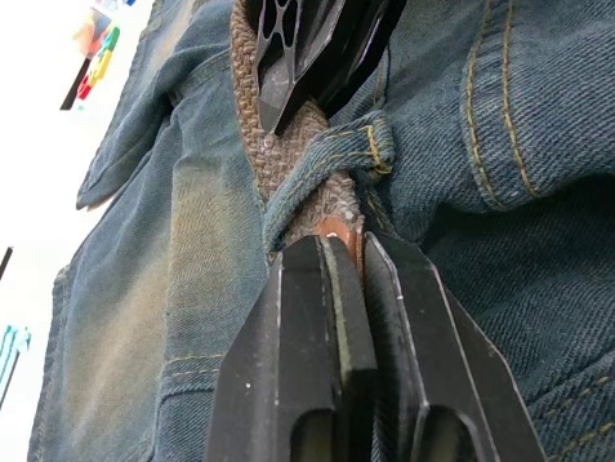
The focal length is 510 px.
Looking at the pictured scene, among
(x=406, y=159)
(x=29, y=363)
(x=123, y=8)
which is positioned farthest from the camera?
(x=123, y=8)

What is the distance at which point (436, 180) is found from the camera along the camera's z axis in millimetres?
110

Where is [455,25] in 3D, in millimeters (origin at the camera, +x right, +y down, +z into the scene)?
(44, -62, 149)

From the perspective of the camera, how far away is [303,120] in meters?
0.138

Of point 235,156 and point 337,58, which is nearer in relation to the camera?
point 337,58

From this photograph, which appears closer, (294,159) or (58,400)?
(294,159)

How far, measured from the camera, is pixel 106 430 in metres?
0.240

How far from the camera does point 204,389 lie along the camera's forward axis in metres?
0.187

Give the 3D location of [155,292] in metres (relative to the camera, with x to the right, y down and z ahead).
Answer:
(-0.077, 0.031, 0.257)

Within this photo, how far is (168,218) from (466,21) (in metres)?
0.195

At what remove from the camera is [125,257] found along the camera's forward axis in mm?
302

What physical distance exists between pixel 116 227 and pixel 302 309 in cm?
29.6

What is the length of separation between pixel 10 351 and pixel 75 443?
205 millimetres

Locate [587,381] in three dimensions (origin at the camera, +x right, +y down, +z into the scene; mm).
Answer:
(55, 29, 97)

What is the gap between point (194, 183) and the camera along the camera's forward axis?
0.264 metres

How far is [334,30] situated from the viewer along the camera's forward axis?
12.3 centimetres

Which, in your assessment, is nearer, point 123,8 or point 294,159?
point 294,159

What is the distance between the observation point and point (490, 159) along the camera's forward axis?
0.331ft

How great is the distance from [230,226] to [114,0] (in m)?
0.579

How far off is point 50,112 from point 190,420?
61.8 centimetres

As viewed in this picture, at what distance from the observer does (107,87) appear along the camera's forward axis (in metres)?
0.578

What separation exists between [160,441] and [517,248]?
0.451 ft

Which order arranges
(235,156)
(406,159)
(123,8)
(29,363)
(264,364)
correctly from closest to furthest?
(264,364) < (406,159) < (235,156) < (29,363) < (123,8)
